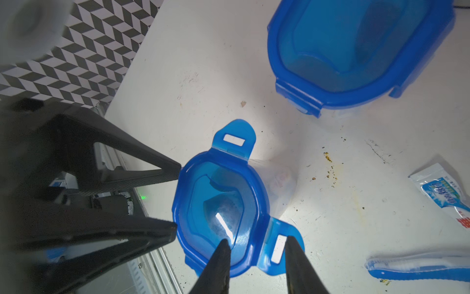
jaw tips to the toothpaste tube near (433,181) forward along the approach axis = 8 centimetres.
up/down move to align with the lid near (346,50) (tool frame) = Up by 10 centimetres.
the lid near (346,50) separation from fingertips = 12 centimetres.
